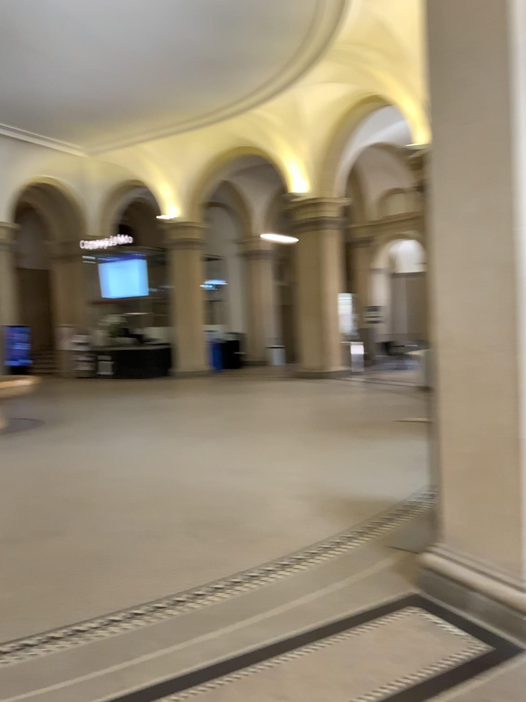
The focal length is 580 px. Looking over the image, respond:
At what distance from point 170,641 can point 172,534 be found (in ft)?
4.74

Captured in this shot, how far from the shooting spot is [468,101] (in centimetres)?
286

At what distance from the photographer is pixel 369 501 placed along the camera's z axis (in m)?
4.77

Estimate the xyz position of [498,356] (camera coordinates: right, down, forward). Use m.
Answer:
(1.12, 0.04, 2.80)

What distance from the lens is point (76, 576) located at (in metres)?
3.63

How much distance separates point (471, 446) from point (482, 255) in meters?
0.97

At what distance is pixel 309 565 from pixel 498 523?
4.13ft

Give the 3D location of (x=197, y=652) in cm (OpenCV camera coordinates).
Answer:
(-31, 141, 272)

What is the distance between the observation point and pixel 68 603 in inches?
129

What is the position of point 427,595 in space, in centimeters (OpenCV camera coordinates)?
(88, 132, 315)

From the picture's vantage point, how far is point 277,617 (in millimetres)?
3002

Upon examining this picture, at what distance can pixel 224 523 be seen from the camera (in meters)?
4.44

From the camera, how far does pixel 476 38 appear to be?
2795 mm

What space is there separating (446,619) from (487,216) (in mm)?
1985

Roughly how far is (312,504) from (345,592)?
1.54 meters

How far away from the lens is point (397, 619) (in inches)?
115

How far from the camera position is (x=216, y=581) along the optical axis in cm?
346
